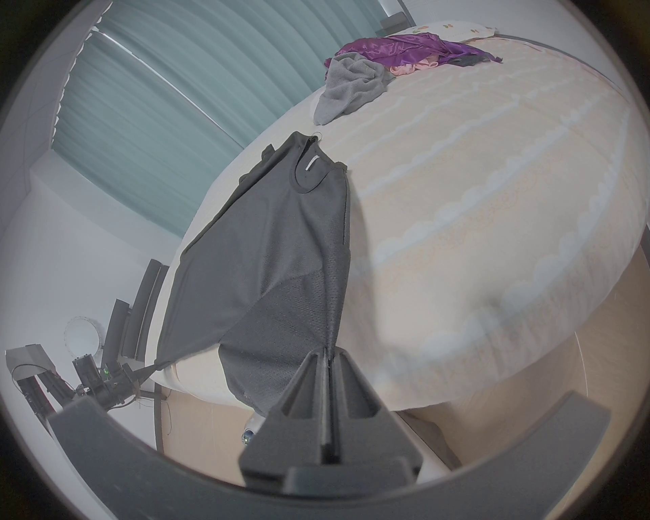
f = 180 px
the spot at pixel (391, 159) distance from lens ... 7.0 inches
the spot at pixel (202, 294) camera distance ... 11.6 inches
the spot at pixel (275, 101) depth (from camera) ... 44.2 inches
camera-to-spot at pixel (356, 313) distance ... 4.9 inches
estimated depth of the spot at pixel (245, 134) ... 51.1 inches
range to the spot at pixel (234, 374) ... 5.6 inches
